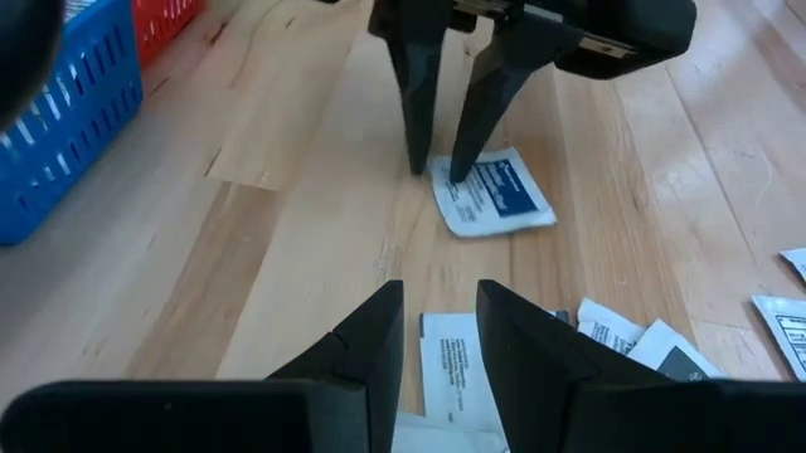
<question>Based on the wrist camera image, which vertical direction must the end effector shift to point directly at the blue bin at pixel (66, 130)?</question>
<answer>Up.</answer>
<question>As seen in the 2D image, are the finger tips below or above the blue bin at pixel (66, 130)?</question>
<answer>Below.</answer>
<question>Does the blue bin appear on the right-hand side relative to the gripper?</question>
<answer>No.</answer>
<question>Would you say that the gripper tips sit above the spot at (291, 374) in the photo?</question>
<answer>Yes.</answer>
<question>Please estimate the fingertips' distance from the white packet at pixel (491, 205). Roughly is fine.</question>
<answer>9 cm.</answer>
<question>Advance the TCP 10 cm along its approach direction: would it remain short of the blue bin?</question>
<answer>No.</answer>
